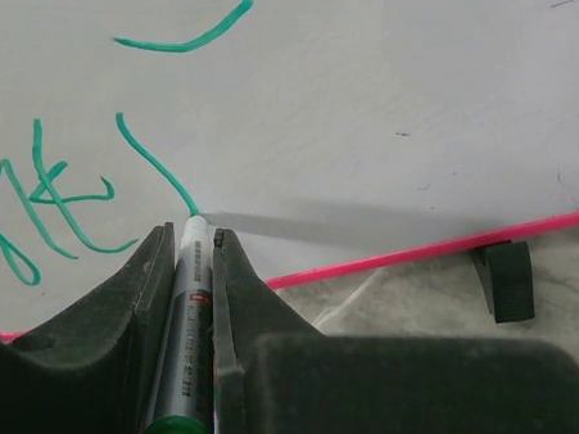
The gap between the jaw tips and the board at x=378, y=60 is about 0.071 m.
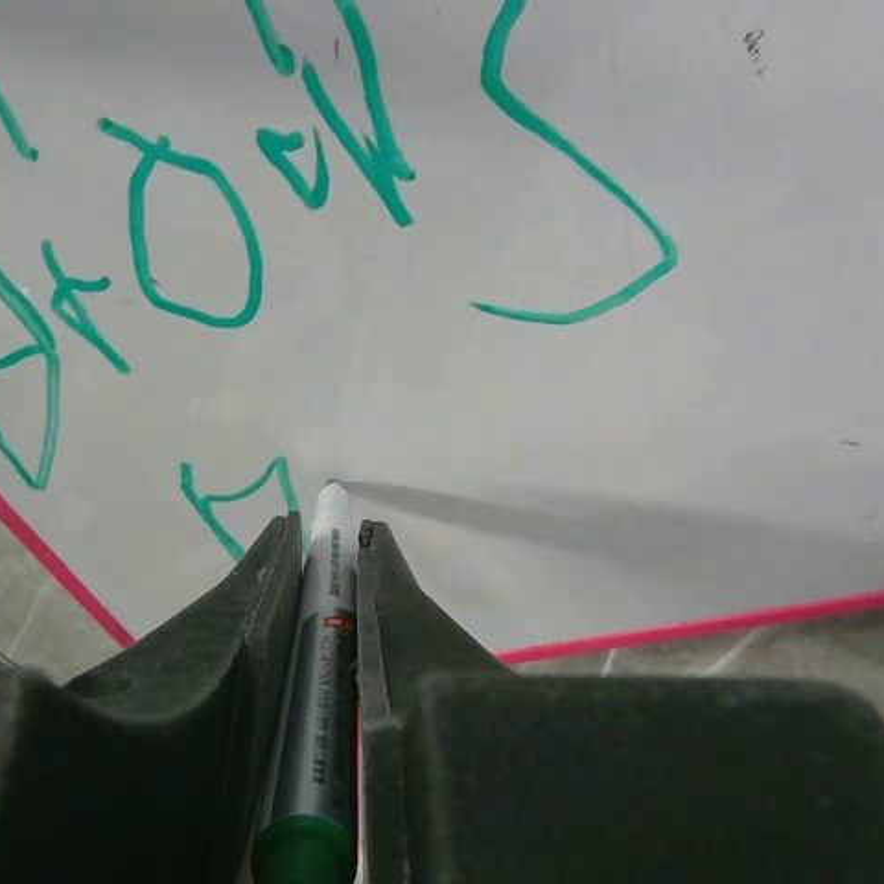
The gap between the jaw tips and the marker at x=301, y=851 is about 0.077 m.
